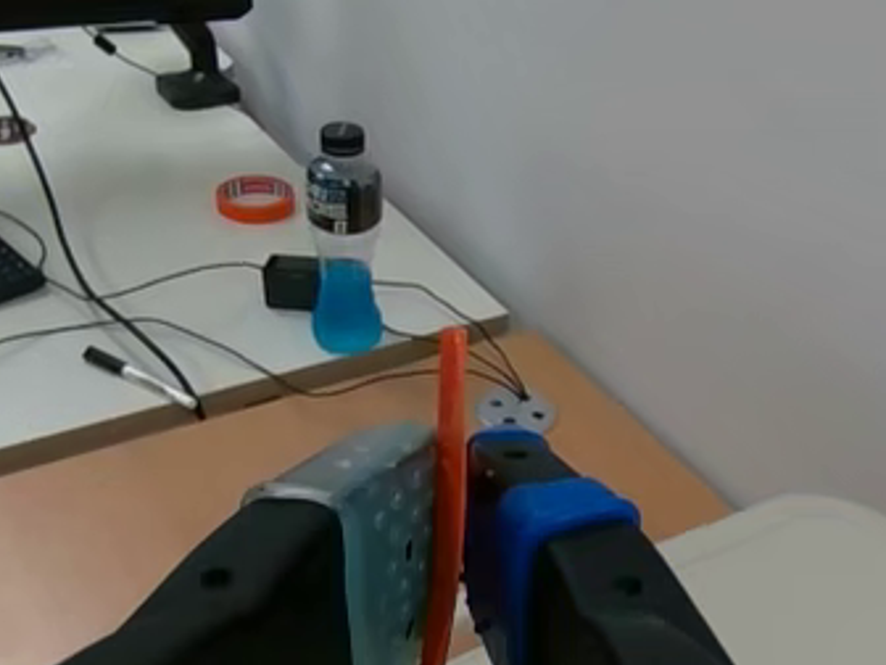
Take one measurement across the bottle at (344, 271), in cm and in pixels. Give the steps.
Actual span ≈ 22.4 cm
Edges: (342, 122), (346, 352)
Span in pixels = √((346 − 342)² + (352 − 122)²) = 230 px
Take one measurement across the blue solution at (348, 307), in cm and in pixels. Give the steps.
Actual span ≈ 9.2 cm
Edges: (348, 259), (348, 352)
Span in pixels = 352 − 259 = 93 px
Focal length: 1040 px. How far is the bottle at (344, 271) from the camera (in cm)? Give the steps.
Depth = focal length × actual span / span in pixels = 1040 × 22.4 / 230 = 101.3 cm
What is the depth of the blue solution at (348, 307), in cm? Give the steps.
Depth = focal length × actual span / span in pixels = 1040 × 9.2 / 93 = 102.9 cm
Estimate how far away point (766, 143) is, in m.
0.76
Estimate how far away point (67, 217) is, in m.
1.16
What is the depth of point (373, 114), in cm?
126.4
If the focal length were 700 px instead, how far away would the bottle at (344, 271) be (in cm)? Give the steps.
Depth = focal length × actual span / span in pixels = 700 × 22.4 / 230 = 68.2 cm
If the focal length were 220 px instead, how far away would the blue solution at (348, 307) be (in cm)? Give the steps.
Depth = focal length × actual span / span in pixels = 220 × 9.2 / 93 = 21.8 cm
